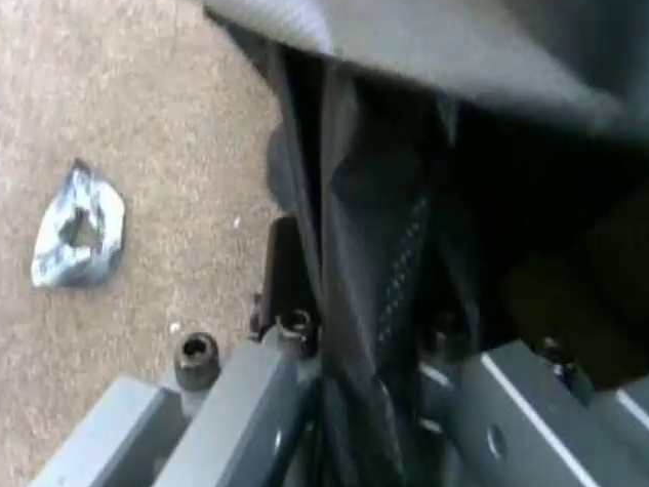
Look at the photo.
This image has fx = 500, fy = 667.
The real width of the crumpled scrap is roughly 5.0 cm.
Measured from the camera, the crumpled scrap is 31.4 cm away.
